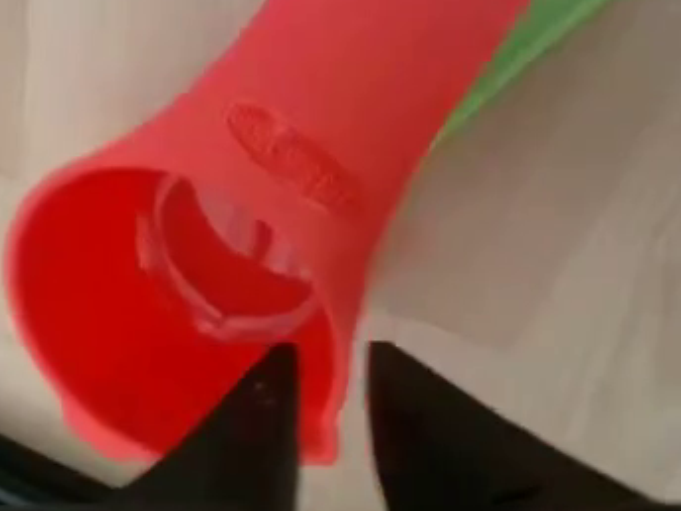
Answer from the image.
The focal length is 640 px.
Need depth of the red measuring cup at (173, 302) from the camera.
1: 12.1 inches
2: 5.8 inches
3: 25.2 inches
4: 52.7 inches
2
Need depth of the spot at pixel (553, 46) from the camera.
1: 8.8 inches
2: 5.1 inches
2
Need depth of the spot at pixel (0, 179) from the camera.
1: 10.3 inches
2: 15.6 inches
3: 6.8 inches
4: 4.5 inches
3
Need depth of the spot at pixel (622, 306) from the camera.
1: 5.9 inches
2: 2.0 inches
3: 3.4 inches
1
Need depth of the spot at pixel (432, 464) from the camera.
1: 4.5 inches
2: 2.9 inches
2
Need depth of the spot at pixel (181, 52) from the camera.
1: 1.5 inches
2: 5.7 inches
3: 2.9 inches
2
